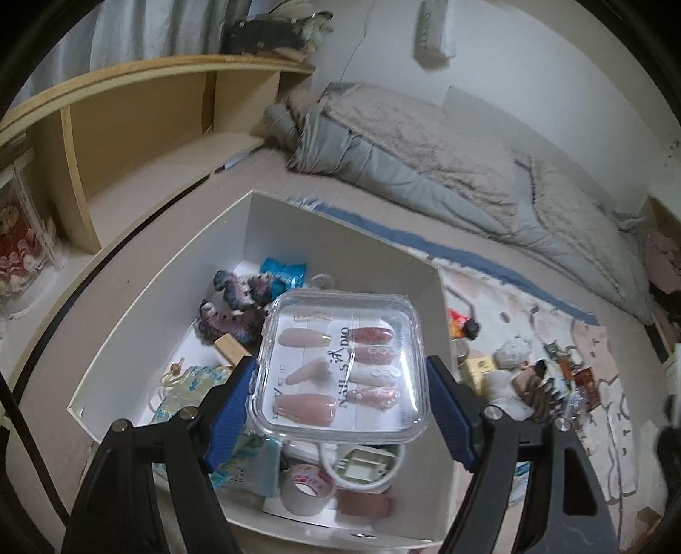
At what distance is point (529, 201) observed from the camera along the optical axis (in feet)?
2.39

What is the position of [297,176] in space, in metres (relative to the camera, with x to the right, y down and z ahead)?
(-0.109, -0.308, 0.644)

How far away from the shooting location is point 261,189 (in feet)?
1.81

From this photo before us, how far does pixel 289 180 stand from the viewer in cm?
62.0

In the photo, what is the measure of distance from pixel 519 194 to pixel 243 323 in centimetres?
98.1

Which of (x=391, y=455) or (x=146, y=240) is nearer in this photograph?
(x=391, y=455)

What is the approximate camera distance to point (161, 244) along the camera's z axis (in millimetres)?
363

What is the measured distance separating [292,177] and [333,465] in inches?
25.42

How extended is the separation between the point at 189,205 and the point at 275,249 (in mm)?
270

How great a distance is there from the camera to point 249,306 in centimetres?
25.8

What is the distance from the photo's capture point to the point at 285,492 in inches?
6.66

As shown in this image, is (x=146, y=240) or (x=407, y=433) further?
(x=146, y=240)

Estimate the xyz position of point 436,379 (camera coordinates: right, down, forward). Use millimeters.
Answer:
(39, 34, 94)

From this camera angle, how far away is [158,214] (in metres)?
0.41

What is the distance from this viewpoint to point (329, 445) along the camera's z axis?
0.654 ft

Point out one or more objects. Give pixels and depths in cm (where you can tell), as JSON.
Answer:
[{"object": "white box", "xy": [340, 238], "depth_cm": 31.6}, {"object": "clear nail case", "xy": [340, 368]}]

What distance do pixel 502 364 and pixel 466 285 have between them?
172 mm

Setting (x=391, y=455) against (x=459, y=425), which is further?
(x=391, y=455)
